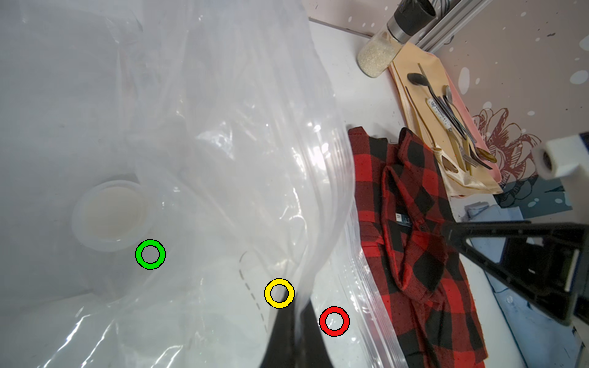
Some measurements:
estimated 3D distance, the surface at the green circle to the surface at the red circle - 0.195 m
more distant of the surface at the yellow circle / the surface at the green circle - The surface at the yellow circle
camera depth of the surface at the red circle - 0.227 m
